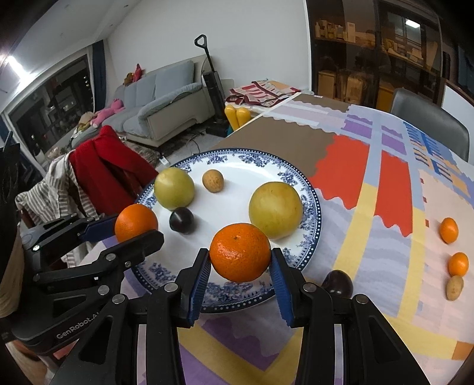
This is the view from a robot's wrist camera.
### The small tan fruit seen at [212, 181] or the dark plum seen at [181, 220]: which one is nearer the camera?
the dark plum

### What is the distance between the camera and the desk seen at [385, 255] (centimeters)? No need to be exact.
approx. 14 cm

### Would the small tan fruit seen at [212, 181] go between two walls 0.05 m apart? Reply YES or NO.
YES

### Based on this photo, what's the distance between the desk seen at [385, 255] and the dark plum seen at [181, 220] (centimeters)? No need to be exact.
approx. 21 cm

